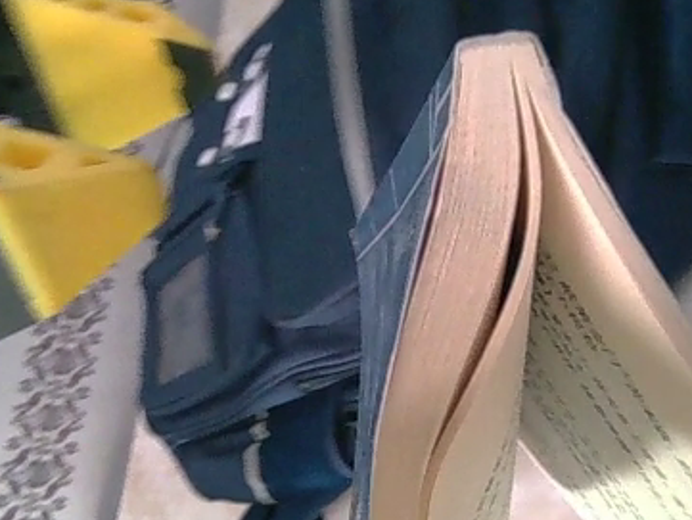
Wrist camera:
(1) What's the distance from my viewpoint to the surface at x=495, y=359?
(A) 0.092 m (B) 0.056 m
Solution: (A)
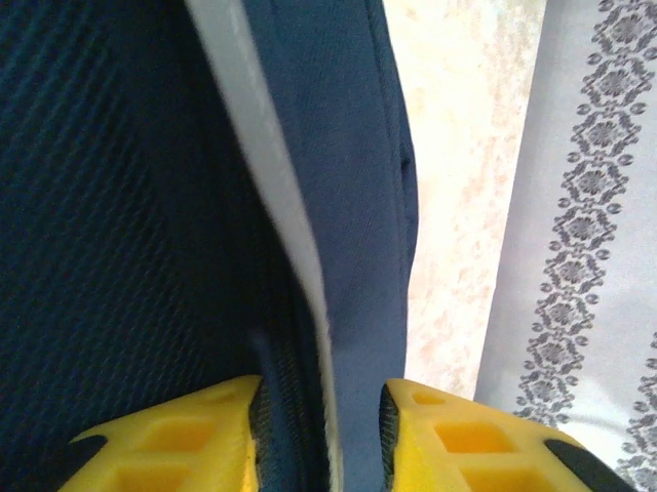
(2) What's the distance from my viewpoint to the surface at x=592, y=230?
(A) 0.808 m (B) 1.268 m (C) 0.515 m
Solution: (C)
